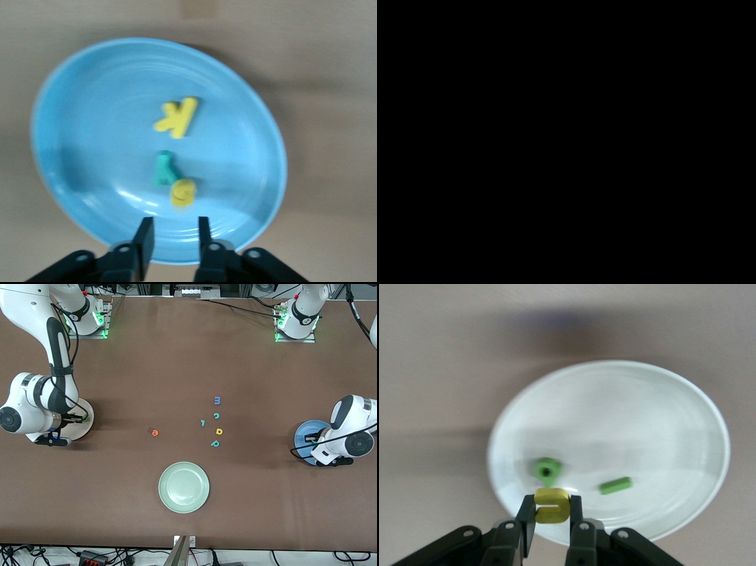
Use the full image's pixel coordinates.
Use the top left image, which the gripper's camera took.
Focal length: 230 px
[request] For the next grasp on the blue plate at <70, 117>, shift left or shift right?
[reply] Pretty sure it's left.
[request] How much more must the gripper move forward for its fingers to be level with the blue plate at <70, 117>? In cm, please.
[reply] It's 2.1 centimetres.
